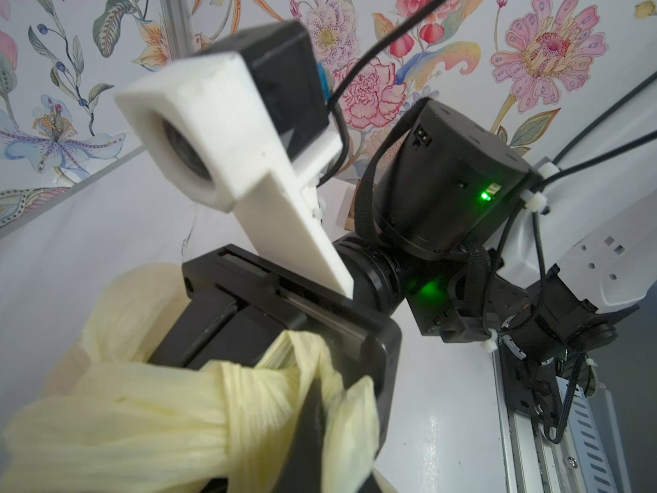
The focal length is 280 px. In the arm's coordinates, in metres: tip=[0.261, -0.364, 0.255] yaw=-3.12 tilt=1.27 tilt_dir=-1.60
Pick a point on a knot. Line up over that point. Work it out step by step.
Knot: pixel (236, 406)
Where the gripper would land: (287, 490)
Gap right in the picture ≈ -0.028 m
Gap up in the picture ≈ -0.007 m (measured in the arm's xy plane; from this camera angle, the point appears above the landing spot)
Picture right, in the arm's axes = (cos(yaw), sin(yaw)) = (cos(-3.12), sin(-3.12)) = (-1.000, -0.022)
Picture up, in the arm's axes = (-sin(yaw), cos(yaw)) = (0.022, -1.000)
Move = gap right * picture right + gap up * picture up = -0.028 * (-1.000, -0.022) + (-0.007) * (0.022, -1.000) = (0.028, 0.008) m
New position = tip + move = (0.261, -0.364) + (0.028, 0.008) = (0.289, -0.356) m
Distance to move = sqrt(0.028^2 + 0.008^2) = 0.029 m
Lined up to begin with (within 0.02 m)? 0.029 >= 0.02, so no
